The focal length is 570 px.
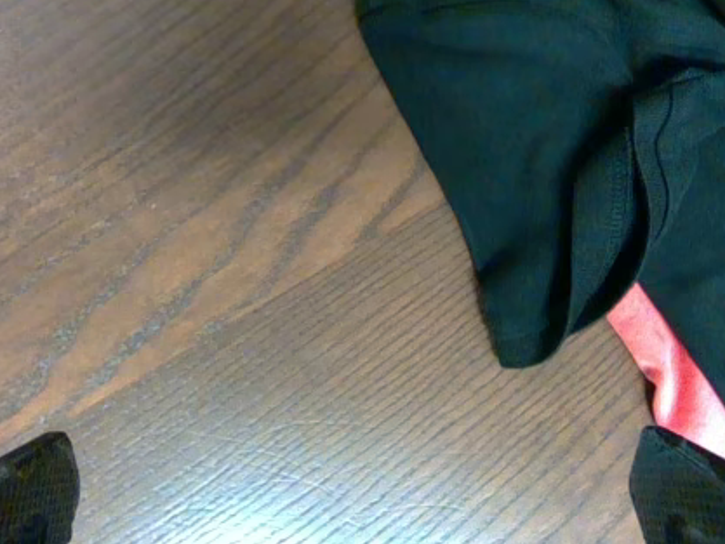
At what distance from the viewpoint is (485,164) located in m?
0.251

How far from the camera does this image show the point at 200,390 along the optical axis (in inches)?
9.27

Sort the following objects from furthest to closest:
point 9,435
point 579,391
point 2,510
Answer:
point 579,391
point 9,435
point 2,510

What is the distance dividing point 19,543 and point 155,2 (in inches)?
9.16

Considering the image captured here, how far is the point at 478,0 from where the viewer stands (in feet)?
0.836

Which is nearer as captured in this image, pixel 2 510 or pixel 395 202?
pixel 2 510

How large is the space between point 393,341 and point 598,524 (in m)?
0.122

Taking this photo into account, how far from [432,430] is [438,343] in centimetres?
3.8

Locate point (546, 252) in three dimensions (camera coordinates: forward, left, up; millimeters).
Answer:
(245, -79, 8)

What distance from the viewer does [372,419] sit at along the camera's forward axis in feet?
0.797

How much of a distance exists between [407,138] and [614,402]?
0.151 meters

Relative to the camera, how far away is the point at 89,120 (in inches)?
9.39

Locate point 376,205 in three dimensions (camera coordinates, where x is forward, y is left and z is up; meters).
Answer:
(0.251, -0.006, 0.029)

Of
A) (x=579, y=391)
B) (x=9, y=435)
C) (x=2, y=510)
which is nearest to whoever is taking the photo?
(x=2, y=510)

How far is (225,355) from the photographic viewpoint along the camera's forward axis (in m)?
0.238

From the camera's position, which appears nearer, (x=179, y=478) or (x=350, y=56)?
(x=179, y=478)

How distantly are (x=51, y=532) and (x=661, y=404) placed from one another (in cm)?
24.9

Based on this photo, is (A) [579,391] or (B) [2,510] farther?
(A) [579,391]

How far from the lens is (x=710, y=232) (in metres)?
0.261

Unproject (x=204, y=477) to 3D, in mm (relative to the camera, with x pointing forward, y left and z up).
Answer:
(233, 66, -85)

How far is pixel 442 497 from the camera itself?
244mm

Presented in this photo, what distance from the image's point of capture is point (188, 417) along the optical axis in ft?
0.768

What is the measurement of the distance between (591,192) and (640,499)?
0.544 ft
